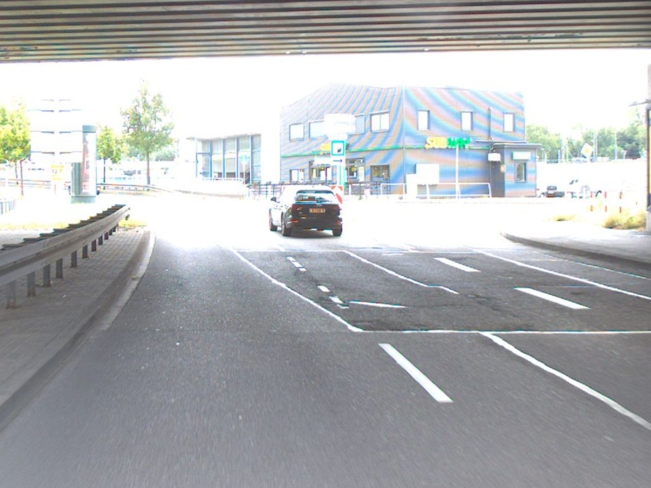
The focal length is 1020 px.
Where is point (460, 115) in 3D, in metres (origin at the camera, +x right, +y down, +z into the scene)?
(9.28, -8.47, 71.01)

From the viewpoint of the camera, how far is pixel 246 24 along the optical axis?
78.1ft

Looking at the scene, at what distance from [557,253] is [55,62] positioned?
15460mm

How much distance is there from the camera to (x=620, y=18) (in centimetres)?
2403

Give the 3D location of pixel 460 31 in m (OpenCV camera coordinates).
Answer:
(3.39, -5.09, 25.74)

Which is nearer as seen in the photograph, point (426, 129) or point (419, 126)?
point (426, 129)

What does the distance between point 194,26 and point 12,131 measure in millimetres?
55485

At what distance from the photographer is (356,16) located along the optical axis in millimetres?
23192

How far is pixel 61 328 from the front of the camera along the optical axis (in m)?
10.2

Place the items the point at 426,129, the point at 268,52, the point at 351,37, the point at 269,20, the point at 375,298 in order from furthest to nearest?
the point at 426,129
the point at 268,52
the point at 351,37
the point at 269,20
the point at 375,298

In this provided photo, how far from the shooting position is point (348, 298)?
1482 cm

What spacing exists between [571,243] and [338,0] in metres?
8.80

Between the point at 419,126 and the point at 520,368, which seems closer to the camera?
the point at 520,368

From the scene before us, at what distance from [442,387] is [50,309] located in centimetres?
535

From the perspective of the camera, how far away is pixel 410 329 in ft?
38.9

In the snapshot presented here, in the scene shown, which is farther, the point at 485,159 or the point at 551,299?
the point at 485,159

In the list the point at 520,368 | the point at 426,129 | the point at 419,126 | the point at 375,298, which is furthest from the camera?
the point at 419,126

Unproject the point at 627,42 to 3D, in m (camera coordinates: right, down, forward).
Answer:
(8.15, -5.20, 28.01)

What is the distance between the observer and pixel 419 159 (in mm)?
69414

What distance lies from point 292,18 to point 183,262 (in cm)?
678

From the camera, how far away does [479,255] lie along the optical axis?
23557mm

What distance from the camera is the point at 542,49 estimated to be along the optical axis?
29.1 metres

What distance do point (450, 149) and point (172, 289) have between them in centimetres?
5675
